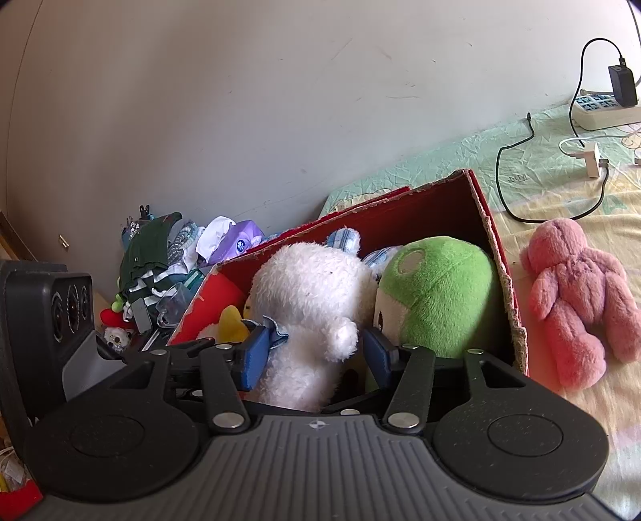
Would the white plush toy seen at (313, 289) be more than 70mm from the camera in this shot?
Yes.
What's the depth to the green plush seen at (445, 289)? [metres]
0.118m.
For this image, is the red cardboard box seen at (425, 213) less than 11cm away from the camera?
No.
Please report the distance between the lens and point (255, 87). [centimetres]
55.8cm.
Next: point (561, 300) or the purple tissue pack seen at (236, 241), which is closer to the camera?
Point (561, 300).
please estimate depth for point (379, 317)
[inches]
5.2in.
